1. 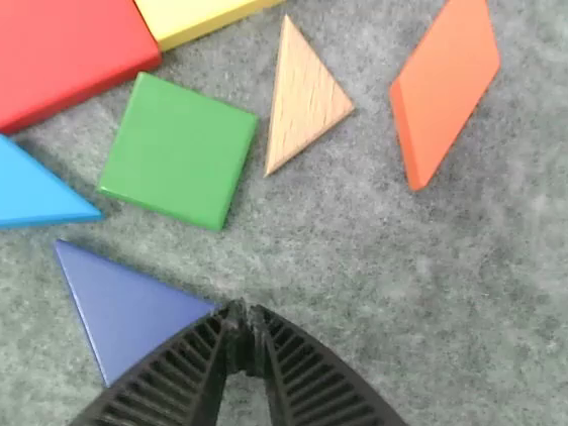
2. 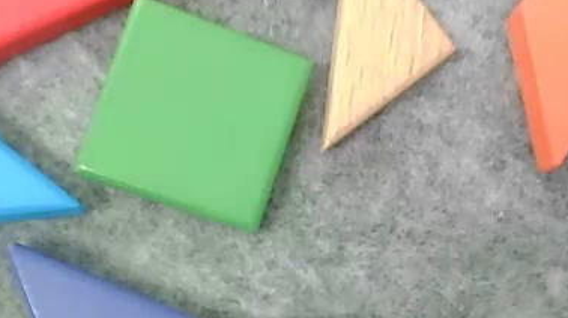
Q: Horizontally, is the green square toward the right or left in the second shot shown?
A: left
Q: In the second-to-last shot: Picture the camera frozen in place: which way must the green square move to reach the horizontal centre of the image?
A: right
